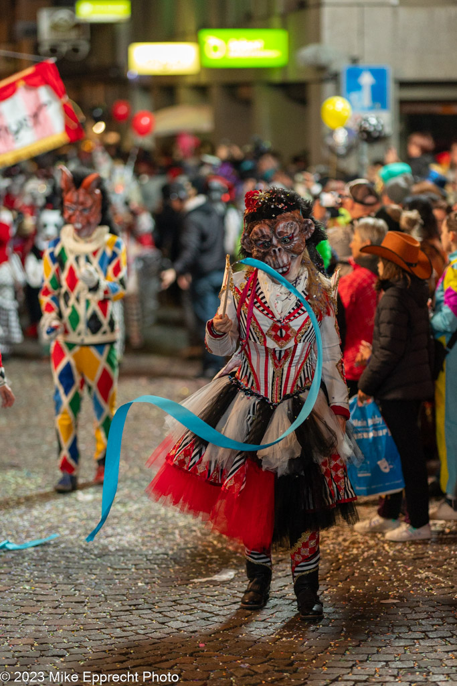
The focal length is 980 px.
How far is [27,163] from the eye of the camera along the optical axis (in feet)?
82.0

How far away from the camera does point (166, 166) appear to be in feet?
62.3

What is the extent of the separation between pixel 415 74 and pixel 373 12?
4.32ft

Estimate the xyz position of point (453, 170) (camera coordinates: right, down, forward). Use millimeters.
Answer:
(2764, -2112, 12055)

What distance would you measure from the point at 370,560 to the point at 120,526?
164cm

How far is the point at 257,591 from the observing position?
15.7ft

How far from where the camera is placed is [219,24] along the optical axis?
25688 millimetres

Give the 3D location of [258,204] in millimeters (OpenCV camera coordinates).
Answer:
(142, -650, 4629)

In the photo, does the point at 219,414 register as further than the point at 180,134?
No

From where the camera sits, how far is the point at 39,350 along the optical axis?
1304cm

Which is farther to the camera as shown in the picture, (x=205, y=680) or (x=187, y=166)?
(x=187, y=166)

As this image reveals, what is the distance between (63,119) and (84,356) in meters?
2.73

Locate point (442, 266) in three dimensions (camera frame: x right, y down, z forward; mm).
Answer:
(1469, -521, 6746)

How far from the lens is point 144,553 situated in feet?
18.8

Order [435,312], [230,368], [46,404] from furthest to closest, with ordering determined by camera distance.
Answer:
[46,404] > [435,312] > [230,368]

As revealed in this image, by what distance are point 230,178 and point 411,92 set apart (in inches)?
189

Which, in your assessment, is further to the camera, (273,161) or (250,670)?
(273,161)

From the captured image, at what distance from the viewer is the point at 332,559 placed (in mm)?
5531

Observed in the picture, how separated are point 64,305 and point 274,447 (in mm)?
2857

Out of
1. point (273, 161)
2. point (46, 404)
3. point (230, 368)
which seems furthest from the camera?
point (273, 161)

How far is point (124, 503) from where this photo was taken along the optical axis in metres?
6.69

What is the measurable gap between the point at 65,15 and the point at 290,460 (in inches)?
748

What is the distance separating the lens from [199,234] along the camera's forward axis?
36.3ft
